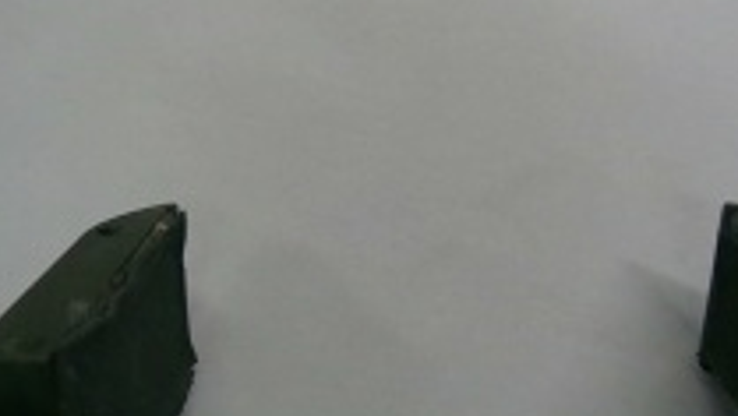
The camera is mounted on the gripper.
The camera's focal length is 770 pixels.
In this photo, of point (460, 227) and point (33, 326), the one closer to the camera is point (33, 326).
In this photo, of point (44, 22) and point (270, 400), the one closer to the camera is point (270, 400).
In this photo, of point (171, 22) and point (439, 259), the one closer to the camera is point (439, 259).
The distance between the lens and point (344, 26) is 13 cm.
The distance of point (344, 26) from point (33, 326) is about 8 cm.
